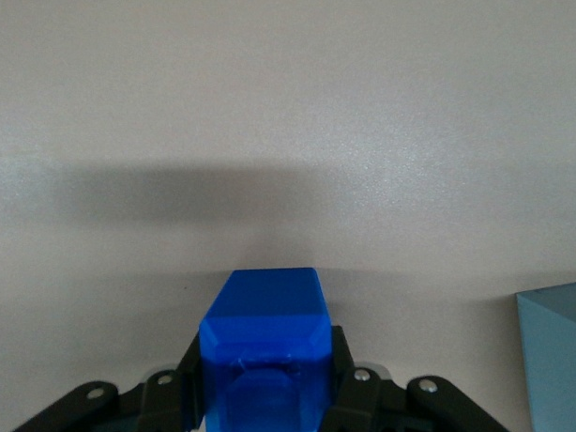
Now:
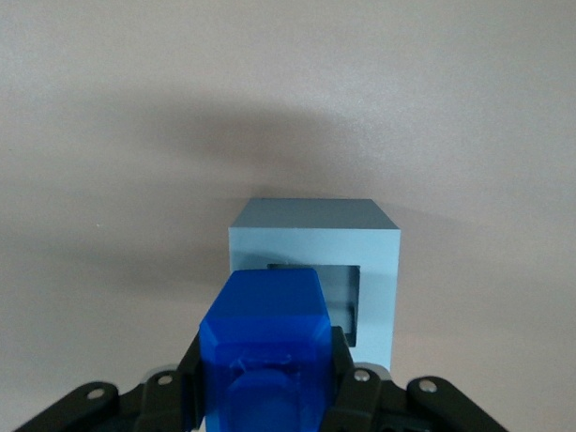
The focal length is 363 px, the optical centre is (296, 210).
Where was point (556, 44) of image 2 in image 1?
out of view
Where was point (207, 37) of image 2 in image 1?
[438, 106]
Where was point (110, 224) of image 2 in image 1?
hidden
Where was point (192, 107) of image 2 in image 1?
[428, 195]
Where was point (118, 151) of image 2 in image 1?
[336, 270]
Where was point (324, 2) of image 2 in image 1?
[575, 41]
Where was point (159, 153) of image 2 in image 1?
[391, 262]
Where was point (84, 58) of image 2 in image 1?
[282, 158]
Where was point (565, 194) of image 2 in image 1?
out of view
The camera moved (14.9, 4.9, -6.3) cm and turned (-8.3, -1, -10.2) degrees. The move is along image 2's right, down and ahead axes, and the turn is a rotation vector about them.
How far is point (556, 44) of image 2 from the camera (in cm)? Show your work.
In image 1: out of view, so can't triangulate
Depth ~ 24.0 cm
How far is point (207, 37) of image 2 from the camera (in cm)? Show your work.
In image 1: (438, 106)
Lens distortion: small
With the camera's turn undone = (438, 106) rotated by (8.3, 1, 10.2) degrees = (475, 75)
Shift in x = 475 - 207 = 268 px
Pixels from centre = 475 - 296 = 179 px
Depth = (focal length * move right - pixels from centre * move ahead) / shift = (363 * 14.9 - 179 * (-6.3)) / 268 = (5408.7 - (-1127.7)) / 268 = 6536.4 / 268 = 24.4 cm
